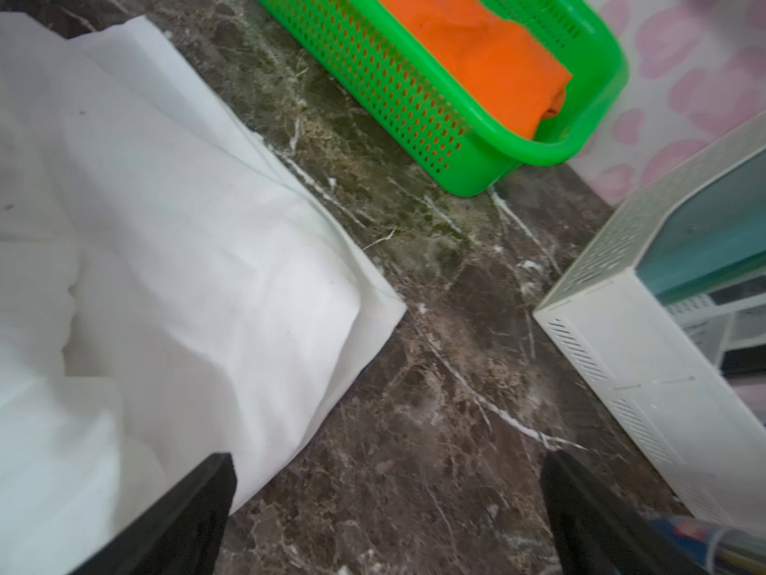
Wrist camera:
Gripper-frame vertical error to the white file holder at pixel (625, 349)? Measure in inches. Move the gripper 2.4in down.
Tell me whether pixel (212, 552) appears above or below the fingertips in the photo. In the photo, pixel (212, 552) is below the fingertips.
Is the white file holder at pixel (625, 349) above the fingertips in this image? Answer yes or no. Yes.
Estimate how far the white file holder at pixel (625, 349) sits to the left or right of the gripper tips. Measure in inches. 7.1in to the right.
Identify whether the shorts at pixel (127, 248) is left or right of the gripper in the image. For the shorts at pixel (127, 248), it's left.
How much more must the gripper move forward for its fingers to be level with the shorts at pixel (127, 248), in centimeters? I'd say 12.2cm.
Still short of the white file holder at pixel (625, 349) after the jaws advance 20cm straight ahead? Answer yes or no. No.
